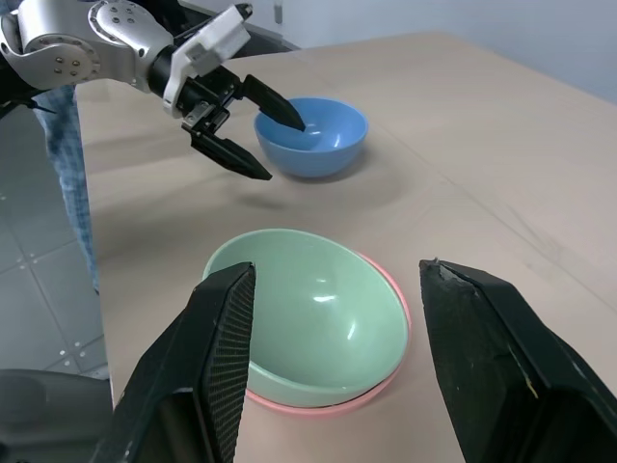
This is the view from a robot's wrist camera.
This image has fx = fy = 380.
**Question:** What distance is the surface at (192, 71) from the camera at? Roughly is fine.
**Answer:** 0.32 m

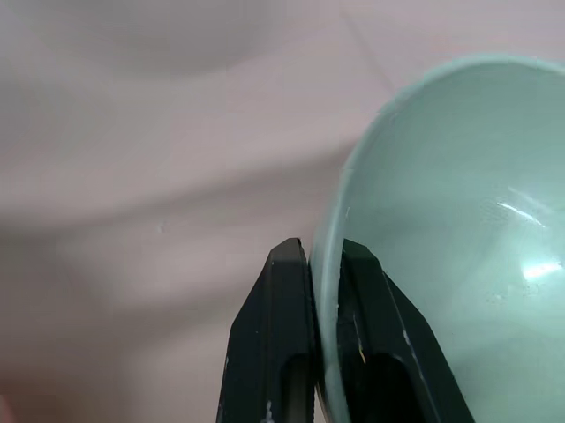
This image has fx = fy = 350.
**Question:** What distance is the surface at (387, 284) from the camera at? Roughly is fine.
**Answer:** 0.07 m

